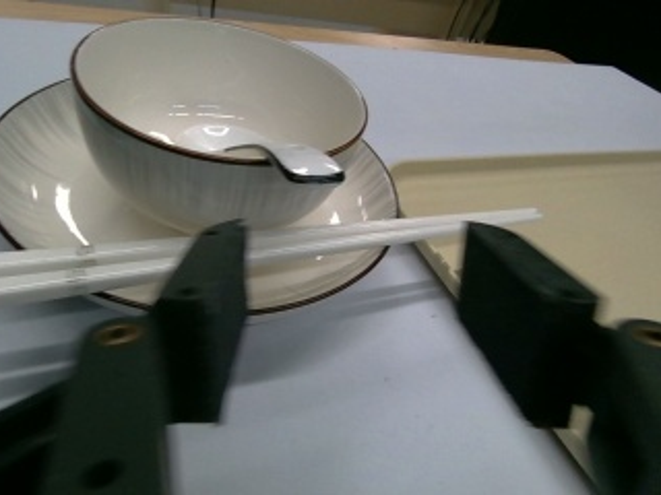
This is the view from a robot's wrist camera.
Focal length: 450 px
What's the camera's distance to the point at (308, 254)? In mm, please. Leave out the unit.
168
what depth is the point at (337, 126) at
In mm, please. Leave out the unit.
204
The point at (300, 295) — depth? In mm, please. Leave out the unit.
171
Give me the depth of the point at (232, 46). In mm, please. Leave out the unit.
220
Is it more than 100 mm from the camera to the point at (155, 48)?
Yes
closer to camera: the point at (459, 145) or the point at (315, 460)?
point at (315, 460)
